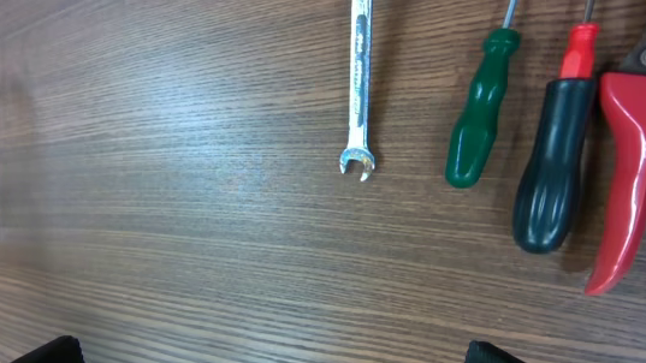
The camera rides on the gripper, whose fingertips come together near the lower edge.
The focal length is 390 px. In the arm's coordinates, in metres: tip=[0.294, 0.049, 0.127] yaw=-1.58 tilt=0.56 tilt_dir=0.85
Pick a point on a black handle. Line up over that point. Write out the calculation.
Black handle: pixel (550, 184)
Going straight down, the gripper lands at: (382, 260)
Error right in the picture ≈ 0.074 m
Error up in the picture ≈ 0.044 m
Picture right, in the arm's axes = (cos(yaw), sin(yaw)) = (cos(-1.58), sin(-1.58)) = (-0.009, -1.000)
Picture up, in the arm's axes = (-sin(yaw), cos(yaw)) = (1.000, -0.009)
Move = error right * picture right + error up * picture up = 0.074 * (-0.009, -1.000) + 0.044 * (1.000, -0.009) = (0.043, -0.074) m
Target = tip + move = (0.294, 0.049) + (0.043, -0.074) = (0.337, -0.025) m
Length of the move = sqrt(0.043^2 + (-0.074)^2) = 0.086 m
Lined up already (within 0.02 m)? 0.086 >= 0.02, so no
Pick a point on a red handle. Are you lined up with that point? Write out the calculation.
Red handle: pixel (630, 91)
Going straight down, the gripper lands at: (382, 260)
Error right in the picture ≈ 0.099 m
Error up in the picture ≈ 0.081 m
Picture right, in the arm's axes = (cos(yaw), sin(yaw)) = (cos(-1.58), sin(-1.58)) = (-0.009, -1.000)
Picture up, in the arm's axes = (-sin(yaw), cos(yaw)) = (1.000, -0.009)
Move = error right * picture right + error up * picture up = 0.099 * (-0.009, -1.000) + 0.081 * (1.000, -0.009) = (0.080, -0.100) m
Target = tip + move = (0.294, 0.049) + (0.080, -0.100) = (0.374, -0.051) m
Length of the move = sqrt(0.080^2 + (-0.100)^2) = 0.128 m
Lined up (within 0.02 m)? 0.128 >= 0.02, so no
